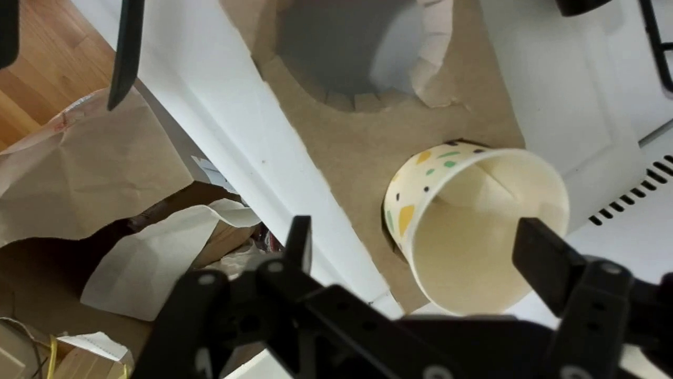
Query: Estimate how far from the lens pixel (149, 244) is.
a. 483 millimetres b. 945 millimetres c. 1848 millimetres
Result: a
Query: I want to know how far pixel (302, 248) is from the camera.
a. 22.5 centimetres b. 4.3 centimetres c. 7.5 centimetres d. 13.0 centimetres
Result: d
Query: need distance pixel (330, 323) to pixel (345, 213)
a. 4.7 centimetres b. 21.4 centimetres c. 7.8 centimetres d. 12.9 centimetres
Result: d
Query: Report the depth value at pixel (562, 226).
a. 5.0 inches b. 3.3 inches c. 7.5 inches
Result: c
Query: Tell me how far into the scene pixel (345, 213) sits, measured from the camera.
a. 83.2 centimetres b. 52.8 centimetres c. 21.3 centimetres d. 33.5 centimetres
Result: c
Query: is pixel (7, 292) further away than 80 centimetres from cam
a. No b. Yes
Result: a
